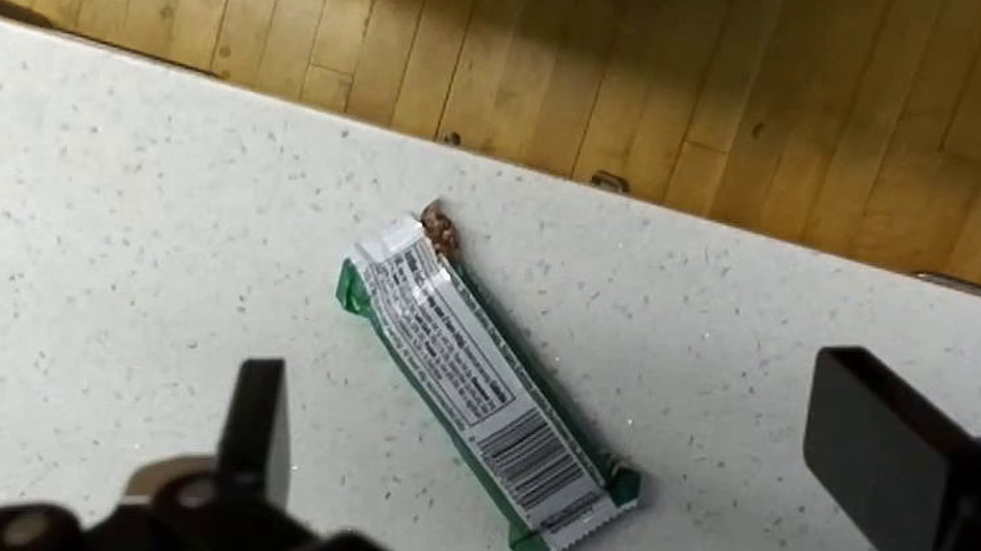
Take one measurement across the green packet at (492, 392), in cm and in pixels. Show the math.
True span ≈ 13.2 cm
Opposite edges: (381, 233), (590, 532)
Span in pixels = √((590 - 381)² + (532 - 233)²) = 365 px
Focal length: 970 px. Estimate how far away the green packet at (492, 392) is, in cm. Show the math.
Depth = focal length · true span / span in pixels = 970 · 13.2 / 365 = 35.1 cm
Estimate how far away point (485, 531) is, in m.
0.370
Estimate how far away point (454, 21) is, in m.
1.173
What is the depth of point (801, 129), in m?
1.166
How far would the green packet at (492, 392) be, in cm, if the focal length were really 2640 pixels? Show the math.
Depth = focal length · true span / span in pixels = 2640 · 13.2 / 365 = 95.5 cm
